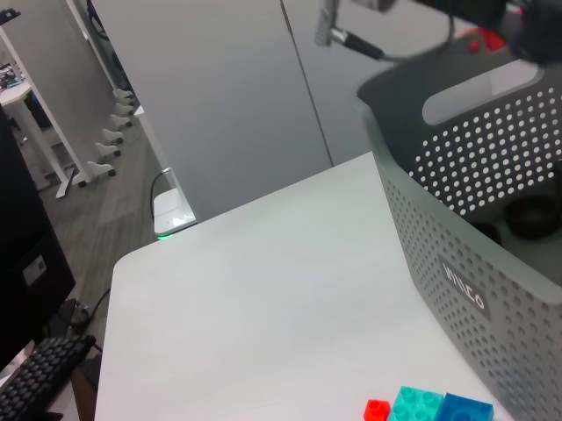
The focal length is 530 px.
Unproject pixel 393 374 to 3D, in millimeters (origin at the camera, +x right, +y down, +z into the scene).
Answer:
(81, 123, 405)

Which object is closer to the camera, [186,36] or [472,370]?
[472,370]

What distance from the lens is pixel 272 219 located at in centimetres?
67.3

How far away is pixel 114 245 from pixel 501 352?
2311 mm

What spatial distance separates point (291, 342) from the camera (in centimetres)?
47.1

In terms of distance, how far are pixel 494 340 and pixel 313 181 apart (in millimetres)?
443

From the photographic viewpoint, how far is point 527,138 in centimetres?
48.0

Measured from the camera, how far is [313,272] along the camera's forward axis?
1.799 ft

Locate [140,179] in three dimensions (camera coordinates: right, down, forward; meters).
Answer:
(-0.844, -0.190, 3.068)

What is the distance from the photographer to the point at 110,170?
10.821 feet

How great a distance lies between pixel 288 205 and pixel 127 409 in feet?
1.044

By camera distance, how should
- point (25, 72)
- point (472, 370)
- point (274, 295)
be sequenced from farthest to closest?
point (25, 72) > point (274, 295) > point (472, 370)

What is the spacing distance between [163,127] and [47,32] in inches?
135.58

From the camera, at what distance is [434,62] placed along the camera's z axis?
429 mm

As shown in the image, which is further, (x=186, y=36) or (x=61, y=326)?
(x=61, y=326)

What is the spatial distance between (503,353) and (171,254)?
0.472 m

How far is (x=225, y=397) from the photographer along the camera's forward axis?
0.443m

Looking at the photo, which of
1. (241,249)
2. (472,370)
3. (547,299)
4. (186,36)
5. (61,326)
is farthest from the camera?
(61,326)

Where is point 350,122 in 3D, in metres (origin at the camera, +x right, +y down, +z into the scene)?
(0.101, -0.142, 0.839)

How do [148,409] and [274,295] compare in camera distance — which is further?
[274,295]

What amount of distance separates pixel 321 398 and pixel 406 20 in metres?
0.558

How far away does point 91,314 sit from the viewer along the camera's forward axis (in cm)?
195.3

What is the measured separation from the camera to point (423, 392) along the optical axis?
1.219ft
